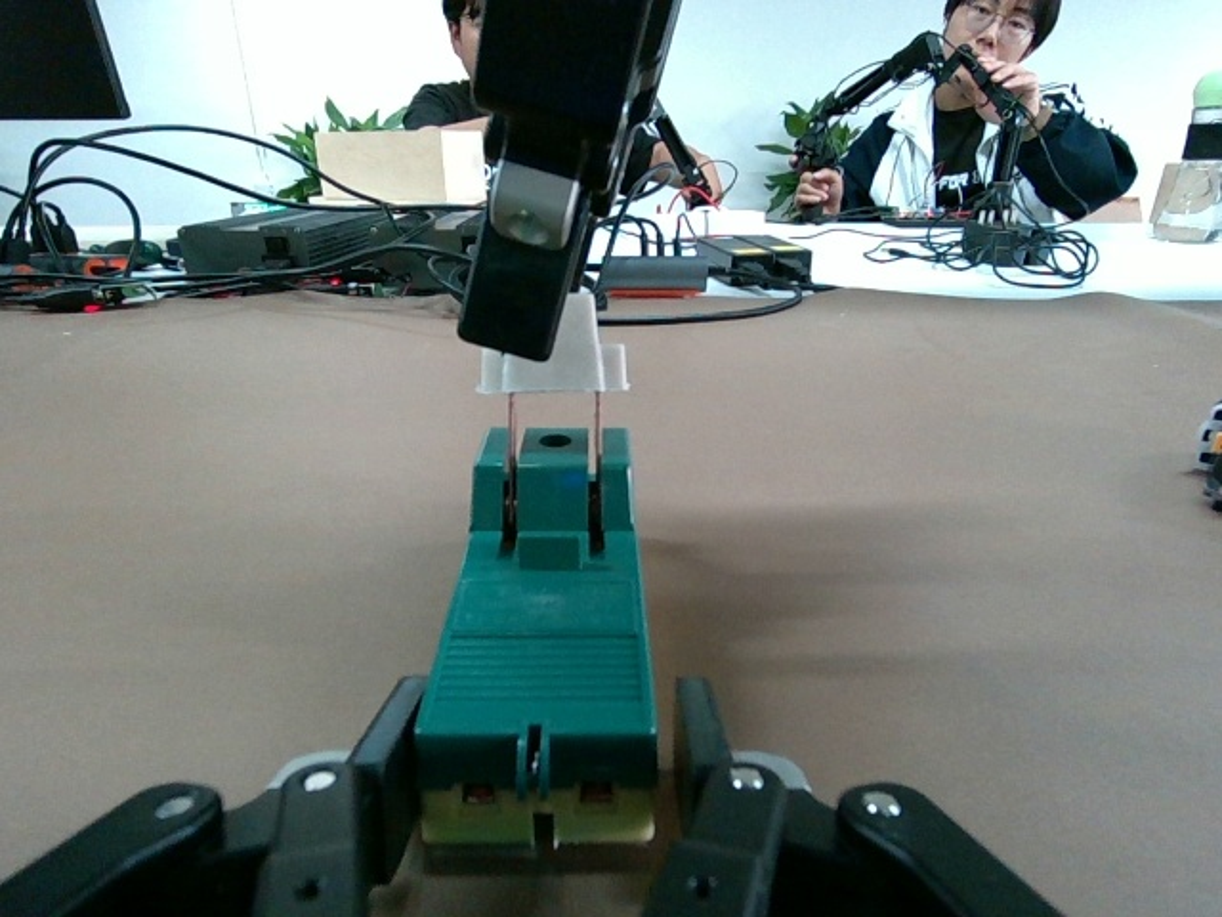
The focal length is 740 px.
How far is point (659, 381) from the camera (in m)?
0.414
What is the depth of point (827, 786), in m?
0.155
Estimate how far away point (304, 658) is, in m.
0.195
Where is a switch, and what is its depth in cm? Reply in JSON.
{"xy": [539, 660], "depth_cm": 14.6}
